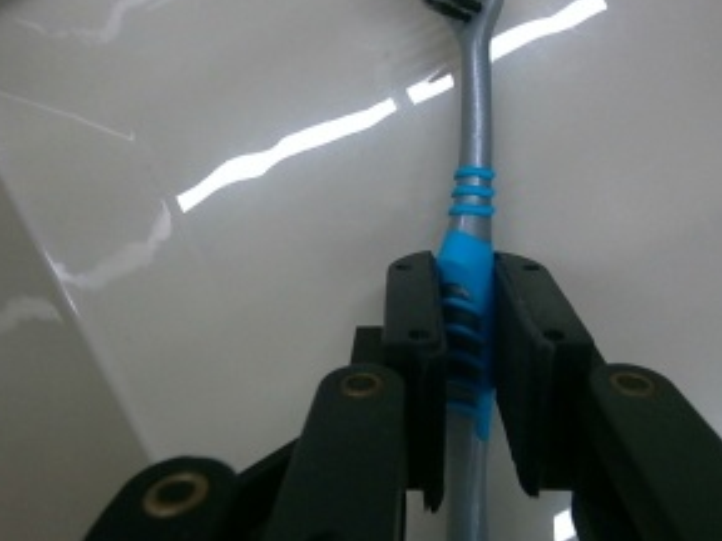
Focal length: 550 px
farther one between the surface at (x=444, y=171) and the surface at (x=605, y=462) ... the surface at (x=444, y=171)
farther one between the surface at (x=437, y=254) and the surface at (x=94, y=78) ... the surface at (x=94, y=78)
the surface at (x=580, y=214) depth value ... 115 mm
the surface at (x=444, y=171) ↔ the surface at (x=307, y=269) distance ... 37 mm
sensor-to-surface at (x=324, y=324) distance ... 123 mm
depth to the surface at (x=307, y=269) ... 122 mm
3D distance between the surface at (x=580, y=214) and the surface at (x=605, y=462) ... 68 mm
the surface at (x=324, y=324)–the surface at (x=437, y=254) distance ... 33 mm
